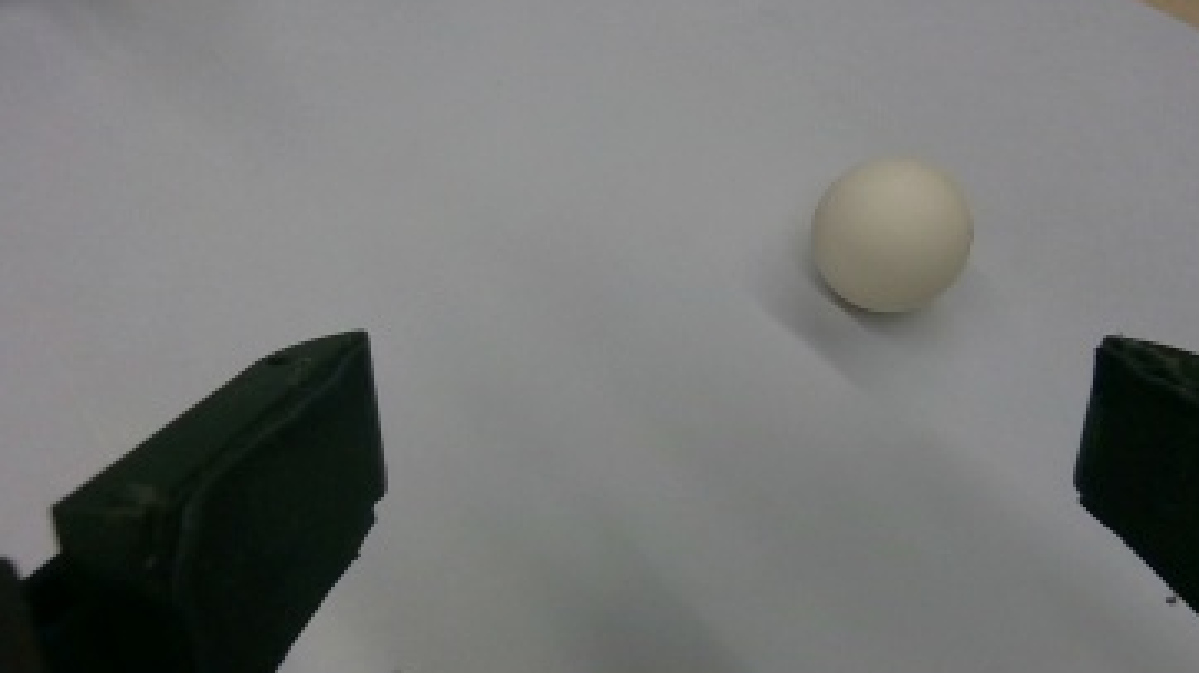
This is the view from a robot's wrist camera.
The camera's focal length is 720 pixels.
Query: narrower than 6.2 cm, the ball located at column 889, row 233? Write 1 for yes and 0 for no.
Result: 1
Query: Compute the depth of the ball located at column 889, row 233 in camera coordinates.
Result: Around 17.2 cm.
